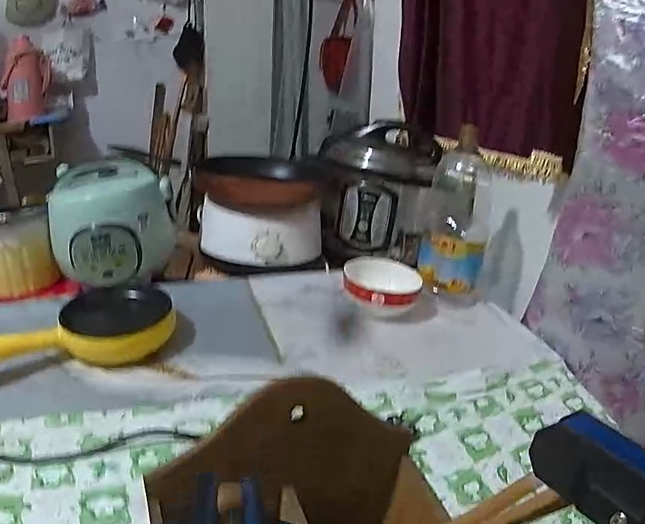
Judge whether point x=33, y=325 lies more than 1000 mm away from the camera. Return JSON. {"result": false}
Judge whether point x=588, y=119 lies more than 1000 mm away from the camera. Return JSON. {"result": false}
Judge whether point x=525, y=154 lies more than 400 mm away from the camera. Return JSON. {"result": true}
